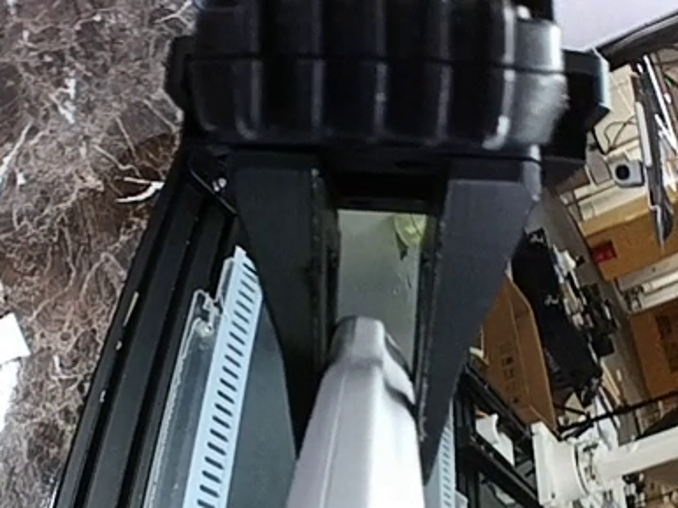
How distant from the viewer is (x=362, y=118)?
0.118m

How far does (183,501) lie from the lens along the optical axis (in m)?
0.362

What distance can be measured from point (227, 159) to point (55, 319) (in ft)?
0.883

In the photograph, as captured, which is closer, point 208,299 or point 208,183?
point 208,299

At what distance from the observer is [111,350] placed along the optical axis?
0.369m

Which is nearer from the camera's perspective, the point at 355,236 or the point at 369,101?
the point at 369,101

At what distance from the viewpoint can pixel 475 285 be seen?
0.126 meters

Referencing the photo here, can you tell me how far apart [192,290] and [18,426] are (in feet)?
0.620

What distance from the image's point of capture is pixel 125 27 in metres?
0.506

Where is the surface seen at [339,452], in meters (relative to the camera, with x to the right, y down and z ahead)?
(0.000, 0.032, 0.094)

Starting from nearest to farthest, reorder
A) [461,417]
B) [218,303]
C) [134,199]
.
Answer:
[134,199] < [218,303] < [461,417]

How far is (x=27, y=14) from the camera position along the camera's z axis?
402 millimetres

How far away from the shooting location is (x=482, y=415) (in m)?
0.851

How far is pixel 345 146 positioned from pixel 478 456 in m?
0.725

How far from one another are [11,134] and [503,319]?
212.4cm

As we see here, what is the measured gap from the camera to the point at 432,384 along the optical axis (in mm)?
132

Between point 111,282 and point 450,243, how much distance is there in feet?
1.051

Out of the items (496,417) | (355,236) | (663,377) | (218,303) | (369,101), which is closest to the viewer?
(369,101)

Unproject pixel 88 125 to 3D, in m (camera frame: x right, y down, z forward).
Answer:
(-0.189, -0.098, 0.424)

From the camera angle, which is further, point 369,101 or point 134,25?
point 134,25

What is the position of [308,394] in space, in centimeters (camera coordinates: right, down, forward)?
(-0.7, 3.2, 13.5)

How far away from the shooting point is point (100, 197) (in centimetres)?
41.1

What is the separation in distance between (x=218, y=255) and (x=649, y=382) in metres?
4.808
